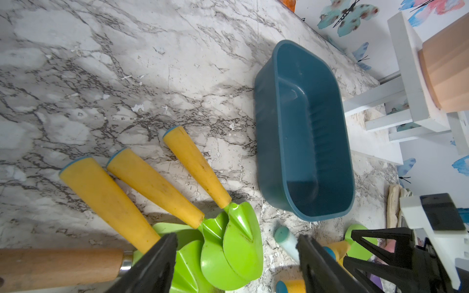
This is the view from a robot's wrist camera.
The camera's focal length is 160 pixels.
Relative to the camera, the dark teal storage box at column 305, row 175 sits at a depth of 304 millimeters.
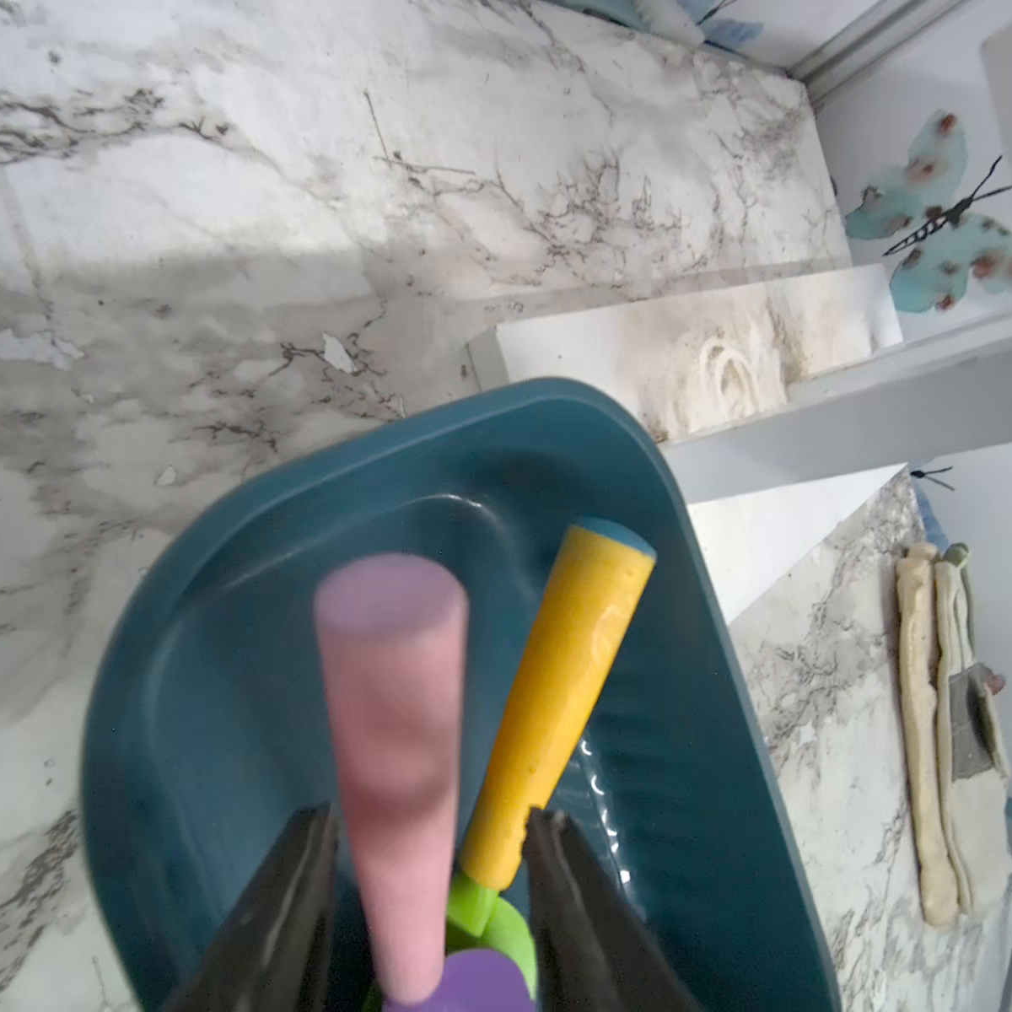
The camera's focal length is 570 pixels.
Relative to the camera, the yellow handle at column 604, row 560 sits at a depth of 137 millimeters.
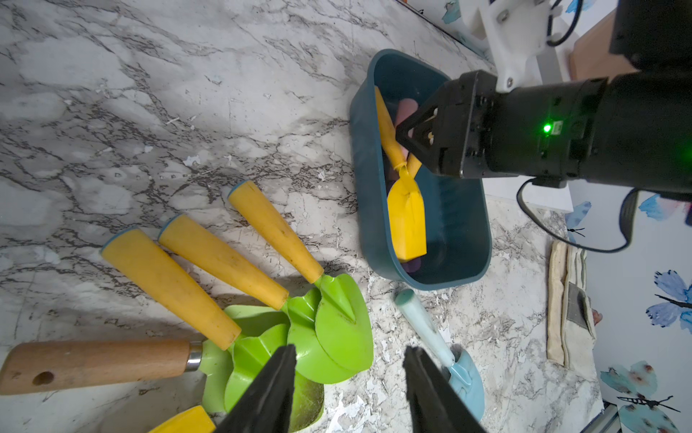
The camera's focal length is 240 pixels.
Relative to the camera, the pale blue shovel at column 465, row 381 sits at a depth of 306 millimeters.
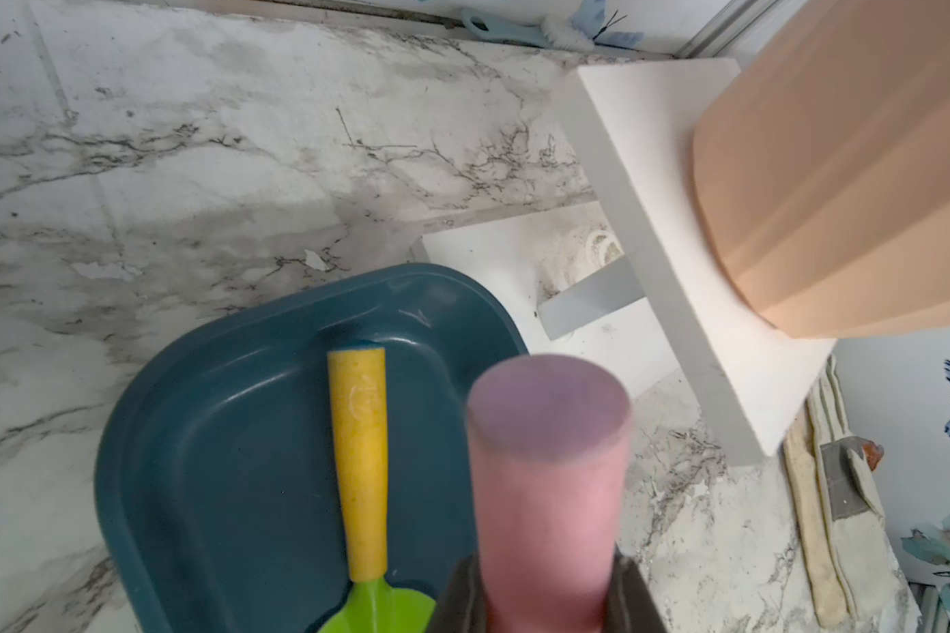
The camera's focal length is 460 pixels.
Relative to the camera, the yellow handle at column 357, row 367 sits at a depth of 210 millimeters.
